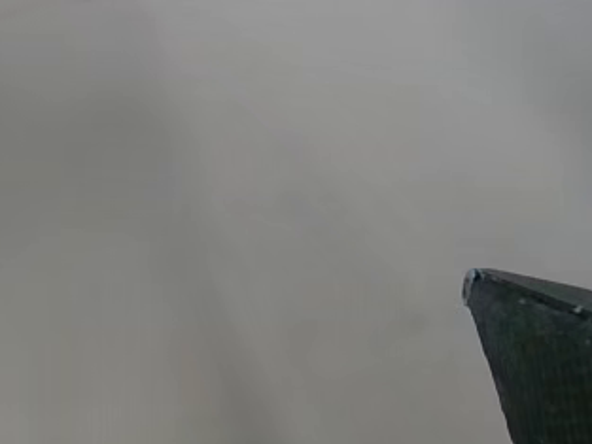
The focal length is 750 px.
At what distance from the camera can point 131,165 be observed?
0.798 feet

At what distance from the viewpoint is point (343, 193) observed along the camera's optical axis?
236mm

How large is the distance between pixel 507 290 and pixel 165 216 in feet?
0.47

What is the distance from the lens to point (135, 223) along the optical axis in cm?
22.2

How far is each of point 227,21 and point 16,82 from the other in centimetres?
9.2

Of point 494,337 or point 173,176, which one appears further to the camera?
point 173,176

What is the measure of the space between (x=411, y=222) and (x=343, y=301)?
1.52 inches

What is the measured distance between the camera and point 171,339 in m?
0.19

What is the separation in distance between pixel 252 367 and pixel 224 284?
29 mm

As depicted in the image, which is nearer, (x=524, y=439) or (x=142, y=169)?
(x=524, y=439)

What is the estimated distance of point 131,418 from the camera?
172 millimetres

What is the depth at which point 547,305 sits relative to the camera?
0.09 metres

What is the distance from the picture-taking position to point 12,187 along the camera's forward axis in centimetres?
23.3

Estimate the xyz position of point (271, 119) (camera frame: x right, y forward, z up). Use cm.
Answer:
(-0.9, 26.3, 3.6)

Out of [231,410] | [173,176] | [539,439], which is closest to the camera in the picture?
[539,439]

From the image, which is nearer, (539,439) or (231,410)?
(539,439)

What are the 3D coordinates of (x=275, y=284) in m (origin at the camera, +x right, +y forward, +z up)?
(-0.006, 0.207, -0.017)

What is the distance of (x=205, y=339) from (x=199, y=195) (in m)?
0.06

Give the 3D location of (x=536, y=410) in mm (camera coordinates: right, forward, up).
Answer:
(28, 90, -22)

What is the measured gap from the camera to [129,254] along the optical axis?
0.699 feet

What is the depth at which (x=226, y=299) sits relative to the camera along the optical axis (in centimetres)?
20.2

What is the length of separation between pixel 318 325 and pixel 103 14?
0.19m

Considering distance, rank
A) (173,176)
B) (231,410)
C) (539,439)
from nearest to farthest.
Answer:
(539,439)
(231,410)
(173,176)
